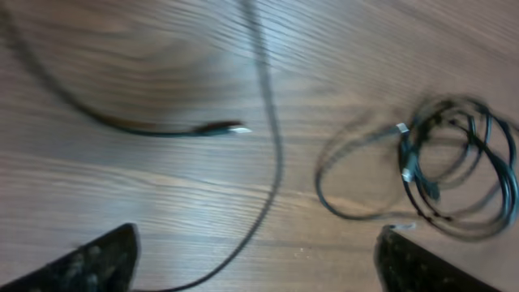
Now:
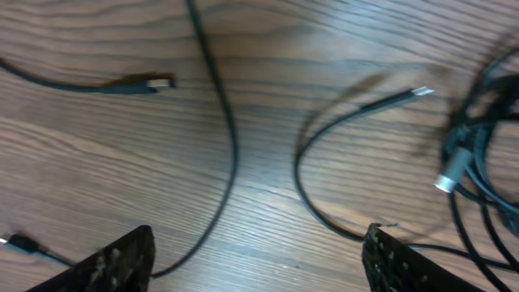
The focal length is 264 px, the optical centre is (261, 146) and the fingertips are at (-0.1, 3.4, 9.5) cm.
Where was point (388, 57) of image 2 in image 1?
[371, 103]
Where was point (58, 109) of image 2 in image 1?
[141, 152]
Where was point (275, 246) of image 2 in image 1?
[296, 235]
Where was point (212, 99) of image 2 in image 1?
[268, 134]
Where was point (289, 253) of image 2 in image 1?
[305, 239]
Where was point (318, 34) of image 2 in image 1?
[334, 90]
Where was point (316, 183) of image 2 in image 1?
[328, 185]
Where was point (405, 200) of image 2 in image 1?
[377, 189]
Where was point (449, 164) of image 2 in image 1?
[408, 163]
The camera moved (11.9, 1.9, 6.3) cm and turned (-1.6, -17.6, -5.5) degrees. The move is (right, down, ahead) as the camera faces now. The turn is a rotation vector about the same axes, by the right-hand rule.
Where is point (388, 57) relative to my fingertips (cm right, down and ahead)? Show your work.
Same point in image 1: (371, 103)
Lens distortion: small
Without the rotation = (371, 103) rotated by (1.6, 17.6, 5.5) degrees = (490, 103)
Disparity in x = 490 − 388 = 102 px
Pixels from centre = 490 − 261 = 229 px
Depth = (focal length × move right − pixels from centre × move ahead) / disparity = (264 × 11.9 − 229 × 6.3) / 102 = (3141.6 − 1442.7) / 102 = 1698.9 / 102 = 16.7 cm
Right of the camera = (x − centre x) × depth / focal length = (388 − 261) × 16.7 / 264 = 8.0 cm
Down from the camera = (y − centre y) × depth / focal length = (57 − 146) × 16.7 / 264 = -5.6 cm
Offset = (right, down, depth) − fingertips = (8.0, -5.6, 16.7) − (-0.1, 3.4, 9.5) = (8.1, -9.0, 7.2) cm
Is that point where the fingertips would close? no
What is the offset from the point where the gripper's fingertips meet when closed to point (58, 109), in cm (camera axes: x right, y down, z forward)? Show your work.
Same point in image 1: (141, 152)
Lens distortion: small
Without the rotation = (141, 152) rotated by (1.6, 17.6, 5.5) degrees = (230, 138)
Disparity in x = 230 − 58 = 172 px
Pixels from centre = 230 − 261 = -31 px
Depth = (focal length × move right − pixels from centre × move ahead) / disparity = (264 × 11.9 − (-31) × 6.3) / 172 = (3141.6 − (-195.3)) / 172 = 3336.9 / 172 = 19.4 cm
Right of the camera ≈ -15.1 cm
Down from the camera ≈ -2.8 cm
Offset = (right, down, depth) − fingertips = (-15.1, -2.8, 19.4) − (-0.1, 3.4, 9.5) = (-15.0, -6.2, 9.9) cm
Is that point where the fingertips would close? no
